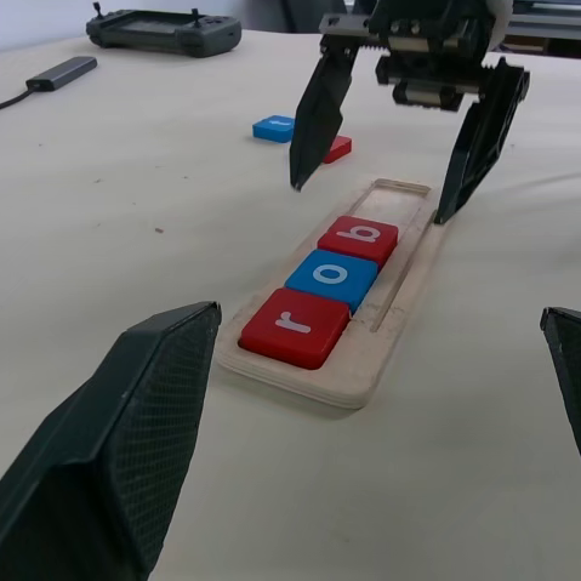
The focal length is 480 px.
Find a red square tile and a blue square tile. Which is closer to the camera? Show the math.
Red square tile: at (296, 329), depth ≈ 18.4 cm
Blue square tile: at (329, 274), depth ≈ 21.3 cm
Depths: 18.4 < 21.3
Closer: red square tile
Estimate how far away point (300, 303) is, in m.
0.197
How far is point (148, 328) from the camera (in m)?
0.077
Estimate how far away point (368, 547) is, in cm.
13.0
